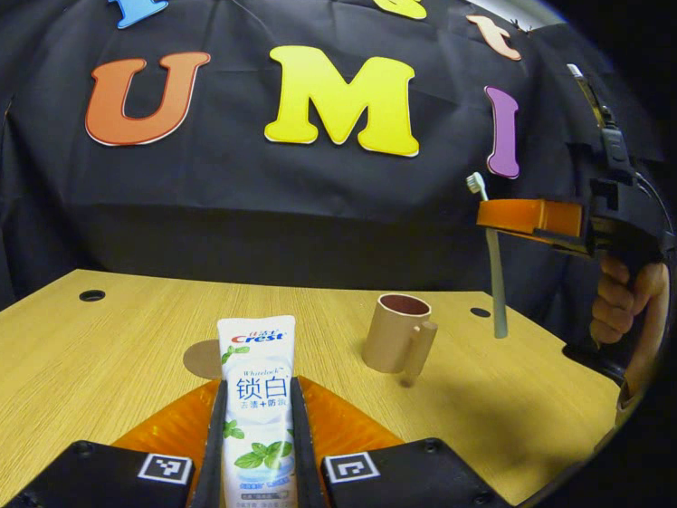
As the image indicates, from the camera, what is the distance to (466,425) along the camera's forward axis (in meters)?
0.263

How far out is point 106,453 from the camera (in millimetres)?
44

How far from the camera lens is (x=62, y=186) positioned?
0.397 metres

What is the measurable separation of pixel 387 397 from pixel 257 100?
0.630 meters

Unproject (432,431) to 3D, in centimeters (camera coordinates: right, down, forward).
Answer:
(12.0, 21.3, 25.2)

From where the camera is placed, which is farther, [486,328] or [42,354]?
[486,328]

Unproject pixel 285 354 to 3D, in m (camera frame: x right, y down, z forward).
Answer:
(-0.024, 0.056, 0.132)

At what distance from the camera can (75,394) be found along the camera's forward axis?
17.0cm

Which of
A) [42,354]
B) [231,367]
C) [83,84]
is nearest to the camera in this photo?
[231,367]

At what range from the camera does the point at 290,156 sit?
1.807 feet

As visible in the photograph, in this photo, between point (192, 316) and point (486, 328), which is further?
point (486, 328)

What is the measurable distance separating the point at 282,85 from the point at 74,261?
0.664 m

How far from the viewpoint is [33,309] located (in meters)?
0.272

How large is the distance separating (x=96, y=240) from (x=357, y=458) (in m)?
0.671

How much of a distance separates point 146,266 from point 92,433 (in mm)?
461

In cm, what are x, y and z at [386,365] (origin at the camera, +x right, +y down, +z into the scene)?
(7.1, 16.3, 35.5)

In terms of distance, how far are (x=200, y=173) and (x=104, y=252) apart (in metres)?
0.298

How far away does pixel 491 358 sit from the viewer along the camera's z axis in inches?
16.86

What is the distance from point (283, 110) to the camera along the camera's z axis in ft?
1.722

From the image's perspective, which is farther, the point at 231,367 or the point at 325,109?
the point at 325,109

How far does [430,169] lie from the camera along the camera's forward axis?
2.092 feet

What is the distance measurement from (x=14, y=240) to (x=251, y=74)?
728 millimetres

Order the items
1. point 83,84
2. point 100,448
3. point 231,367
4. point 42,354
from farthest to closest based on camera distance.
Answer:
1. point 83,84
2. point 42,354
3. point 231,367
4. point 100,448
